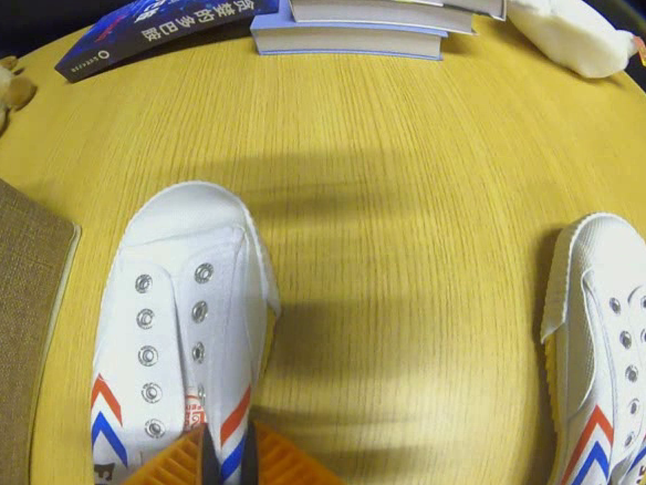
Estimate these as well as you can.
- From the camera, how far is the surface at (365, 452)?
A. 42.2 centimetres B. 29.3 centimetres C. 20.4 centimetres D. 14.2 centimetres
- D. 14.2 centimetres
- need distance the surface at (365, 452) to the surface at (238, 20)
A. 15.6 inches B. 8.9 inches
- A. 15.6 inches
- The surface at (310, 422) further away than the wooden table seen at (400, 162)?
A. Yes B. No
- B. No
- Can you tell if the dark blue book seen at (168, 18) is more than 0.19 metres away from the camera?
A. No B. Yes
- B. Yes
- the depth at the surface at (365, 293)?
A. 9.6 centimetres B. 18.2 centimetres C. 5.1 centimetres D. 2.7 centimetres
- B. 18.2 centimetres
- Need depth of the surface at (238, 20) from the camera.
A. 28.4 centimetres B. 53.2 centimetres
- A. 28.4 centimetres
